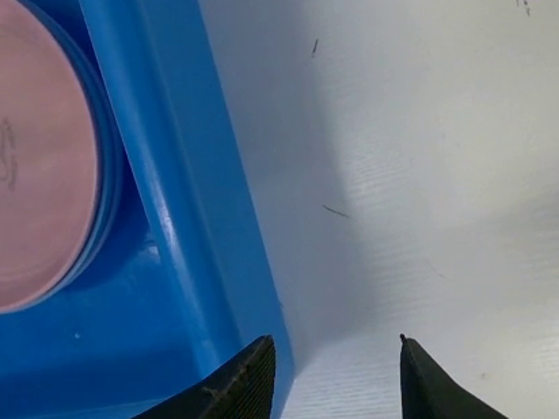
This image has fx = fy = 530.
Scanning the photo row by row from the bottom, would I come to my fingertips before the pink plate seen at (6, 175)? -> yes
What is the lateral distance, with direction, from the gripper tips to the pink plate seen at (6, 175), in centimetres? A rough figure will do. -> left: 22 cm
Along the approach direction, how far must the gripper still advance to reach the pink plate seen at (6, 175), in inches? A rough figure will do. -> 7 in
